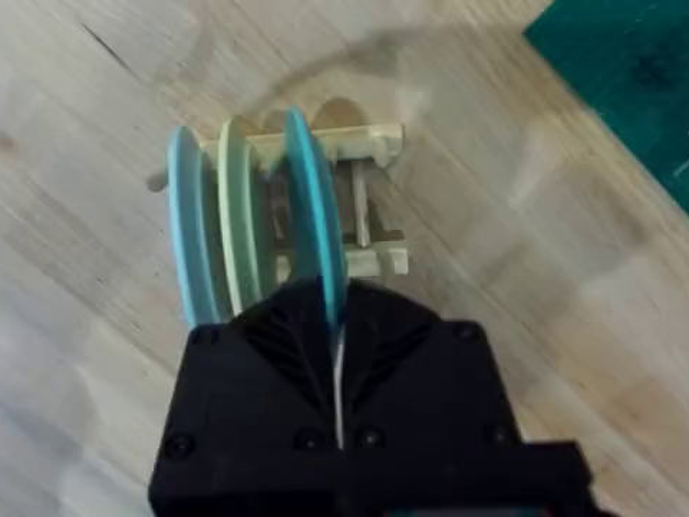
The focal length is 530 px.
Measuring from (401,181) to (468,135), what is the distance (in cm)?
4.4

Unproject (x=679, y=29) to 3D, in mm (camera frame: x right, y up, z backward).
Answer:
(167, 114, -263)

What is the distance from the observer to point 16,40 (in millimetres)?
277

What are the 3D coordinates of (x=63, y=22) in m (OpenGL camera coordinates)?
(-0.149, 0.126, -0.273)

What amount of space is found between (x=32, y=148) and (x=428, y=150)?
0.23 m

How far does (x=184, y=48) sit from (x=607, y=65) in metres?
0.22

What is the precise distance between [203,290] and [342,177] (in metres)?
0.12

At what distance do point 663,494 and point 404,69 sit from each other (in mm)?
336

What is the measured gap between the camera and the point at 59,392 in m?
0.35

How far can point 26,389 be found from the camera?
0.35m

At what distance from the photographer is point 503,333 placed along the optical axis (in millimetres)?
329

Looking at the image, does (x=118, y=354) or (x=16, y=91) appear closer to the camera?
(x=16, y=91)

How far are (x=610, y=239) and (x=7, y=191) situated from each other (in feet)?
1.16

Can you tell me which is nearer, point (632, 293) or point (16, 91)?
point (16, 91)

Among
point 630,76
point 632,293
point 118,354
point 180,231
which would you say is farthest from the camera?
point 118,354

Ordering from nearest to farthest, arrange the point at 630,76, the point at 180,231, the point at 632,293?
the point at 180,231 → the point at 630,76 → the point at 632,293

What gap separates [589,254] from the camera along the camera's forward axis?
0.31 meters

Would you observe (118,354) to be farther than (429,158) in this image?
Yes

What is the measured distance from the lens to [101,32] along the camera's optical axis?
0.28m

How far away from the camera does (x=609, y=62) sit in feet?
0.89

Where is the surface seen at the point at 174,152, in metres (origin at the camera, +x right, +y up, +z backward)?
(-0.070, 0.043, -0.213)

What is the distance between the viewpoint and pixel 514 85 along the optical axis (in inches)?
10.95

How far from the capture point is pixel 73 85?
0.28 metres
